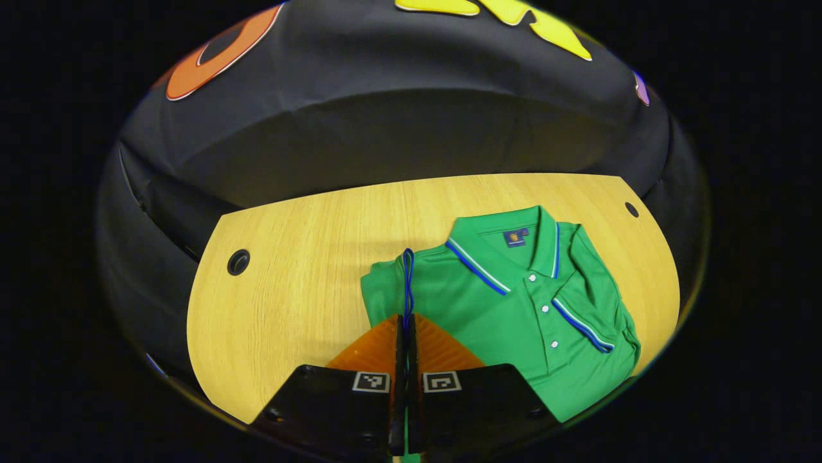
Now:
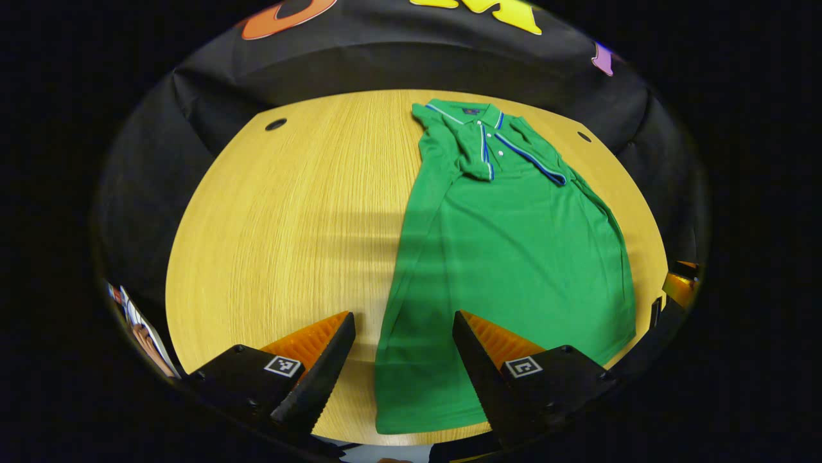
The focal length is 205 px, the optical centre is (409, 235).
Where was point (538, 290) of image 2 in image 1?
out of view
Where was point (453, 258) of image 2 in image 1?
out of view
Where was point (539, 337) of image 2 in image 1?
out of view
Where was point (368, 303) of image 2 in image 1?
out of view
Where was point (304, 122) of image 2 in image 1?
[274, 257]
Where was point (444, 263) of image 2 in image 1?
out of view
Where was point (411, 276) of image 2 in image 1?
out of view
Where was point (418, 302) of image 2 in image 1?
out of view
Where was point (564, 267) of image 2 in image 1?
out of view
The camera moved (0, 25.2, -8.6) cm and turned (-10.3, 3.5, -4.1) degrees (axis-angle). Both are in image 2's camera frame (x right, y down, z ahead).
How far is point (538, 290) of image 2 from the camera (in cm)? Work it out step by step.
Match in image 1: out of view, so can't triangulate
Depth ≈ 16.9 cm
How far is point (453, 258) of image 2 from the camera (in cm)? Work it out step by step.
Match in image 1: out of view, so can't triangulate
Depth ≈ 18.6 cm
